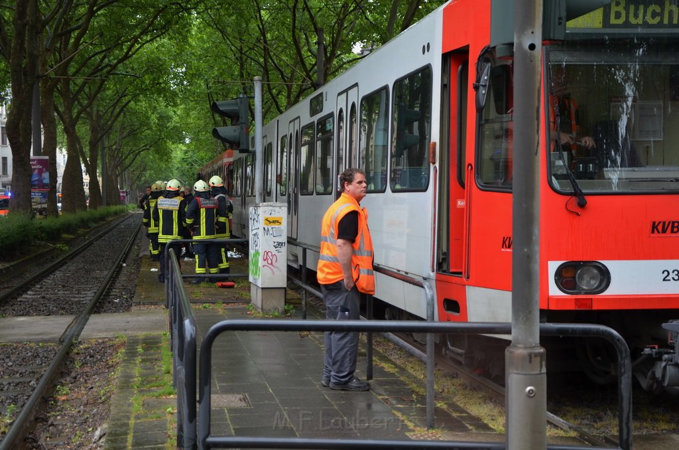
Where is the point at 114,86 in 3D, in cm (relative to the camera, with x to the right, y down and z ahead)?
(-1068, -656, 4228)

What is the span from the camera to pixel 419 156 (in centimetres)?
808

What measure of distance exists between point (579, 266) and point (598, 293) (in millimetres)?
224

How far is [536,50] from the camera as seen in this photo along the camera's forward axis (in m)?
4.03

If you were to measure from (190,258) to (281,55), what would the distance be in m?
14.9

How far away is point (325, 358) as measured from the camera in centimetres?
711

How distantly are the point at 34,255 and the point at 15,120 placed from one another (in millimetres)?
3336

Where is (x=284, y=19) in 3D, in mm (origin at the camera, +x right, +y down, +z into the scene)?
(-1697, -6288, 27297)

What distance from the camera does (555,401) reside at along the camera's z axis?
7.05 meters

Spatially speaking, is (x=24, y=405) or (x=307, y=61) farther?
(x=307, y=61)

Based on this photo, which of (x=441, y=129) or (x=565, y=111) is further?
(x=441, y=129)

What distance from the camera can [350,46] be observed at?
94.0ft

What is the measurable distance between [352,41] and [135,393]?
22.3 meters

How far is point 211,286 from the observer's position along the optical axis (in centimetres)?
1434

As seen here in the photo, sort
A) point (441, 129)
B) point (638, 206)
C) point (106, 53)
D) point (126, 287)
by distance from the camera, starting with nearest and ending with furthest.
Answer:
point (638, 206) < point (441, 129) < point (126, 287) < point (106, 53)

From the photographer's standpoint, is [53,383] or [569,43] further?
[53,383]

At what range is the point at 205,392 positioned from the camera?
3807 millimetres

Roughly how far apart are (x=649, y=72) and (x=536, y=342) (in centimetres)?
320

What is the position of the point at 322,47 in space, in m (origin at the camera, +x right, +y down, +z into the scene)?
(-0.42, -4.38, 21.98)

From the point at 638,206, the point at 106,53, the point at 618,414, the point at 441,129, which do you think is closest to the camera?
the point at 618,414

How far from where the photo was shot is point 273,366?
314 inches

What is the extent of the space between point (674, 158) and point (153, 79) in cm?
3273

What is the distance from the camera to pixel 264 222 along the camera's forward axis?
37.4 ft
